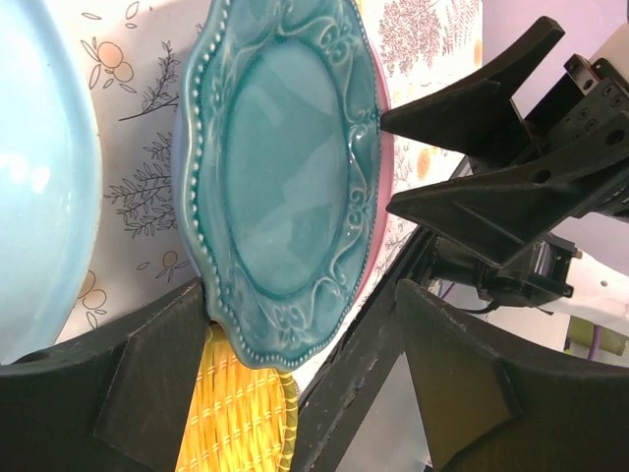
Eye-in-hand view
Is it the case that the spot at 101,294 lies farther from the camera than the spot at 487,421?
a: No
b: Yes
b: Yes
what is distance of the spot at 334,334 to the camera
a: 50.9cm
b: 24.0cm
c: 11.3cm
d: 5.3cm
b: 24.0cm
Okay, the spot at 87,146 versus the spot at 229,409: which one's closer to the camera?
a: the spot at 229,409
b: the spot at 87,146
b: the spot at 87,146
What's the length of the vector from the spot at 87,146 to the spot at 487,421?
a: 39.1cm
b: 8.5cm
c: 14.2cm
d: 23.6cm
c: 14.2cm
What depth would a depth sensor at the camera report for the spot at 104,212?
a: 8.5cm
b: 16.3cm
b: 16.3cm
Estimate the distance from the camera to the spot at 614,157.
a: 37.5cm
b: 7.8cm
c: 17.1cm
c: 17.1cm
Please compute the straight-line distance between the spot at 614,157 and the spot at 334,334.
a: 4.4cm
b: 2.3cm
c: 8.6cm
d: 16.9cm
d: 16.9cm
